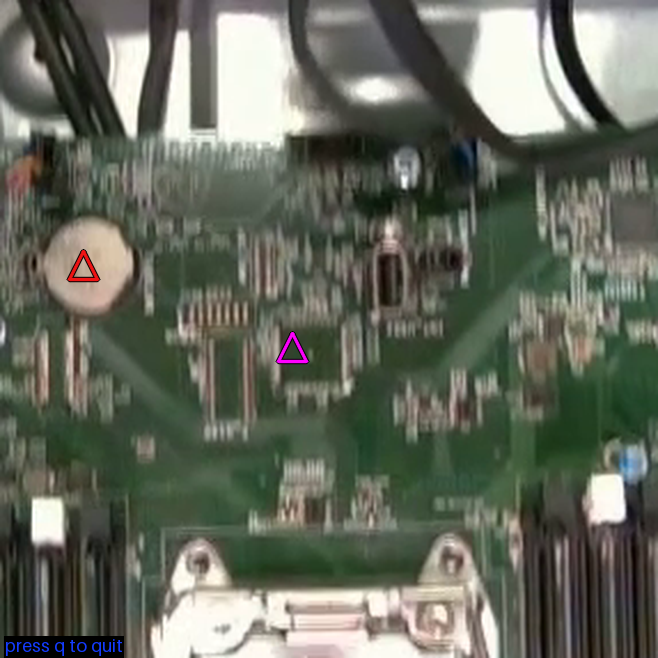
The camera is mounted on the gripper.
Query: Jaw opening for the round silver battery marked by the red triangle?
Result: 2.1 cm
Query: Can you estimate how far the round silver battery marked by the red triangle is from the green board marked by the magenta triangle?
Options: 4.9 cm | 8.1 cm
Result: 4.9 cm
